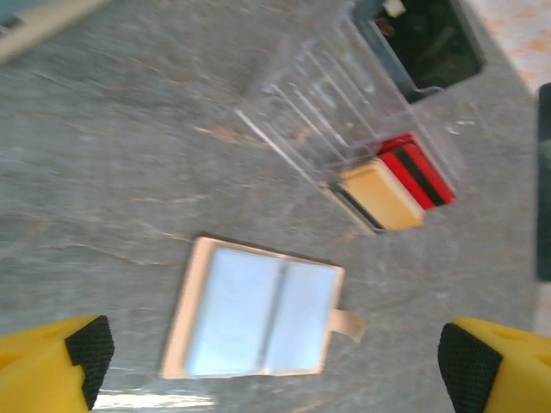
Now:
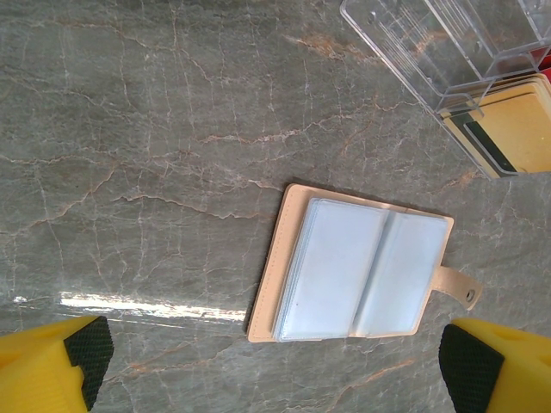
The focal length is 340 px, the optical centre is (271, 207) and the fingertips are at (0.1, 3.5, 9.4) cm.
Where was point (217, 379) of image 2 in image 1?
out of view
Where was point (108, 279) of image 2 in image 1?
[34, 317]
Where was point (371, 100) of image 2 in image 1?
[264, 173]
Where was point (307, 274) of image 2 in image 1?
[214, 313]
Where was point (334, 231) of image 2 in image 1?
[236, 275]
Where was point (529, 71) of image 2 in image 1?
[369, 156]
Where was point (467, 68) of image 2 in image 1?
[334, 152]
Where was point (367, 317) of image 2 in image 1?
[272, 354]
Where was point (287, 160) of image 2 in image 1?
[197, 218]
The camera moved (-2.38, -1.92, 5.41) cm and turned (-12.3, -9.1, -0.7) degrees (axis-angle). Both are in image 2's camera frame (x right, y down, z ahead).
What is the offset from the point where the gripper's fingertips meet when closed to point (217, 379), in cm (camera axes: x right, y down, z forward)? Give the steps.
Same point in image 1: out of view, so can't triangulate
Depth ≈ 21.7 cm
Right of the camera = (x - centre x) × depth / focal length = (217 - 271) × 21.7 / 340 = -3.4 cm
Down from the camera = (y - centre y) × depth / focal length = (379 - 207) × 21.7 / 340 = 11.0 cm
From the fingertips = (right, down, depth) - fingertips = (-3.4, 11.0, 21.7) - (0.1, 3.5, 9.4) = (-3.5, 7.5, 12.3) cm
Between the fingers? no
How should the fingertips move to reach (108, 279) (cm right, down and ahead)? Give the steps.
Same point in image 1: (34, 317)
Lens distortion: small
Corrected for the turn = (34, 317) rotated by (12.3, 9.1, 0.7) degrees = (114, 232)
Shift in y = 232 - 279 = -47 px
Pixels from centre = 232 - 207 = 25 px
Depth = (focal length × move down - pixels from centre × move ahead) / shift = (340 × (-1.92) - 25 × 5.41) / (-47) = (-652.8 - 135.25) / (-47) = -788.05 / (-47) = 16.8 cm
Right of the camera = (x - centre x) × depth / focal length = (108 - 271) × 16.8 / 340 = -8.1 cm
Down from the camera = (y - centre y) × depth / focal length = (279 - 207) × 16.8 / 340 = 3.6 cm
From the fingertips = (right, down, depth) - fingertips = (-8.1, 3.6, 16.8) - (0.1, 3.5, 9.4) = (-8.2, 0.1, 7.4) cm
Between the fingers? no
